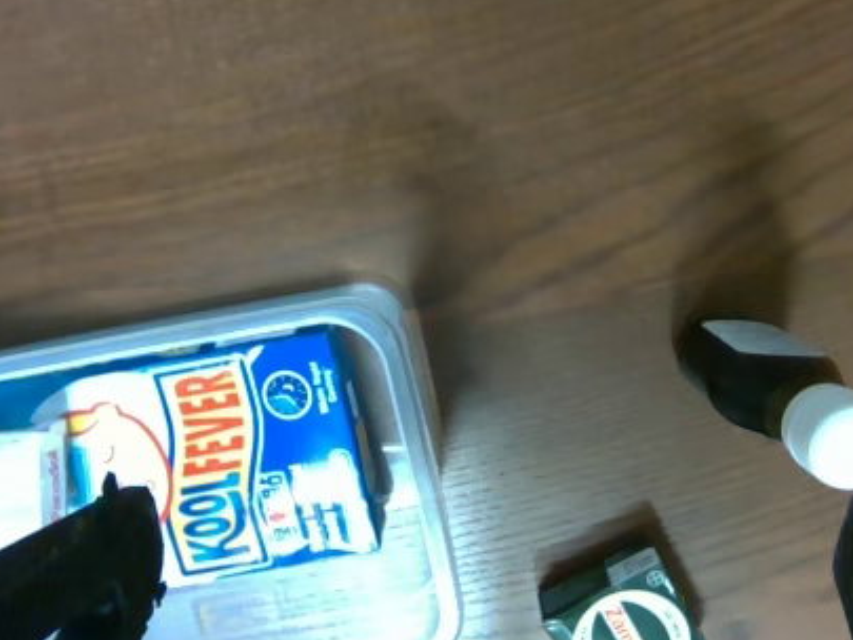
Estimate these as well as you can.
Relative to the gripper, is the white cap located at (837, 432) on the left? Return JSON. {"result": false}
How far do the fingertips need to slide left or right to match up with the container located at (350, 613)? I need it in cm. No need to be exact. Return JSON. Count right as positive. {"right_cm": -8}
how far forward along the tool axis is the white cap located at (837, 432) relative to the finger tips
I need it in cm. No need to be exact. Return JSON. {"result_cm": 10}
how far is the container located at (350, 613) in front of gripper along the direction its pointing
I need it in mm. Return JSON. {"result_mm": 174}
